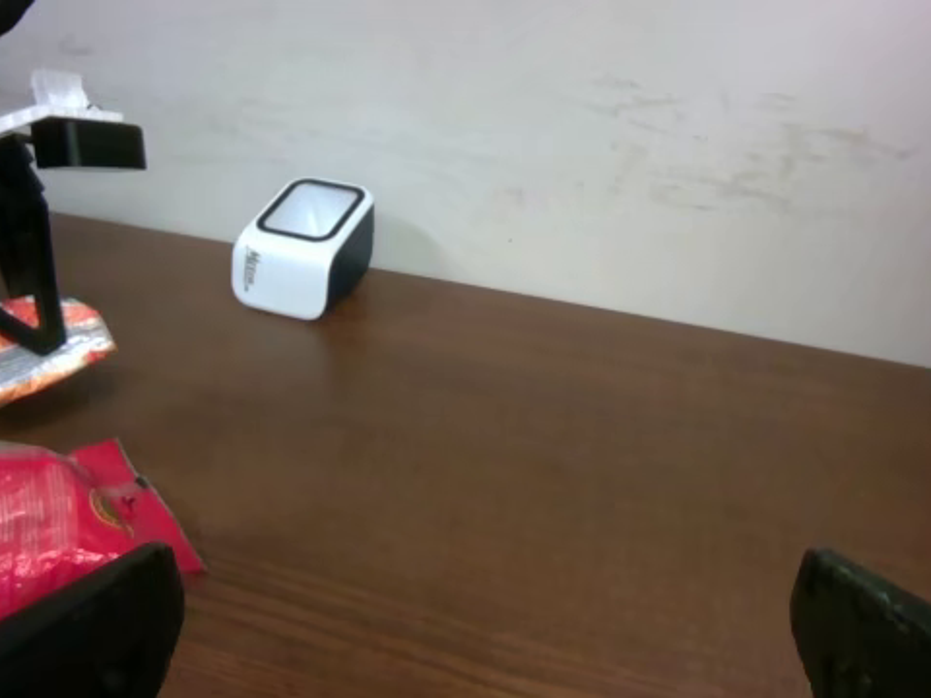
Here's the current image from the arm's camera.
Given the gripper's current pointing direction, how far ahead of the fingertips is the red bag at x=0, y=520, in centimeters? 13.5 cm
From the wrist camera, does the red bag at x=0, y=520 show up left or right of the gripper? left
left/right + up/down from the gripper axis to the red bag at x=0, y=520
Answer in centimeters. left 20.5 cm, down 10.5 cm
